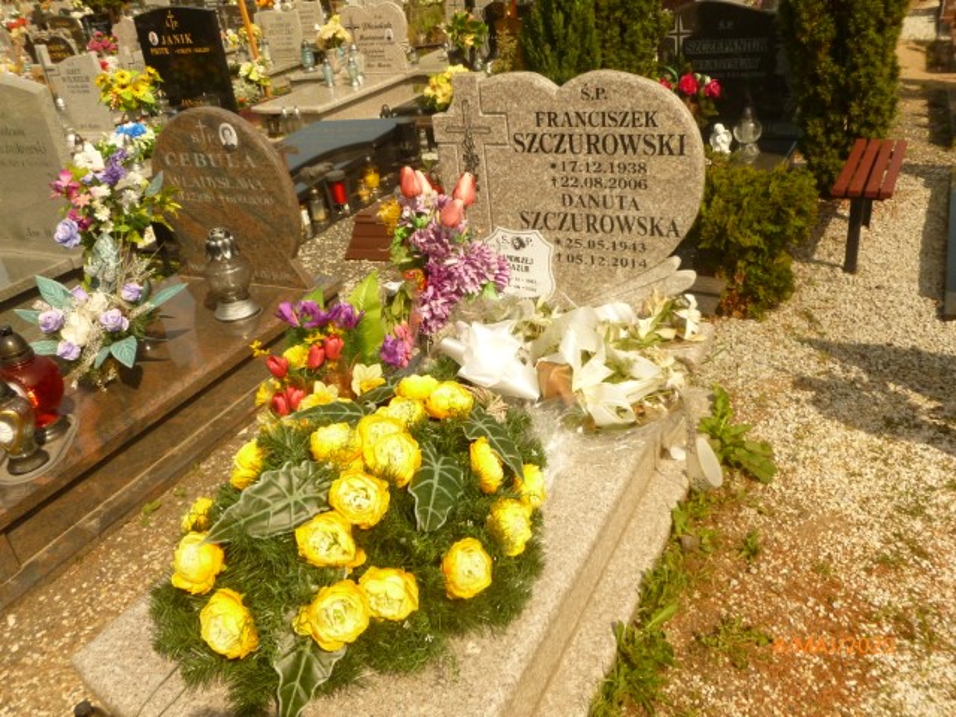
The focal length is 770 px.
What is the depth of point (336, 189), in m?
3.90
